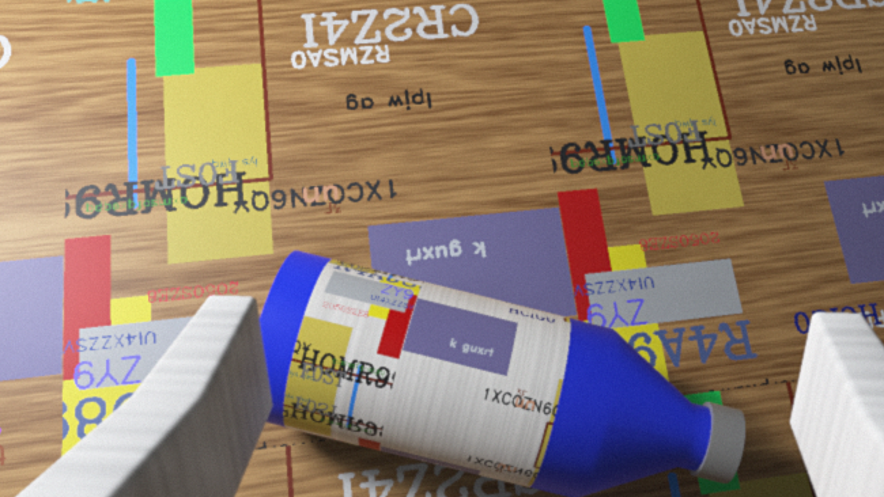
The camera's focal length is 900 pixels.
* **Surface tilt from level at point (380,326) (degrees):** 10°
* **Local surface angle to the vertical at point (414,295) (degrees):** 48°
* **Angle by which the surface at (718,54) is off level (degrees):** 0°
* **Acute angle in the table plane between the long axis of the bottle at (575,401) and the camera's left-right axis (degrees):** 14°
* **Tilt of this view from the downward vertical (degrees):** 18°
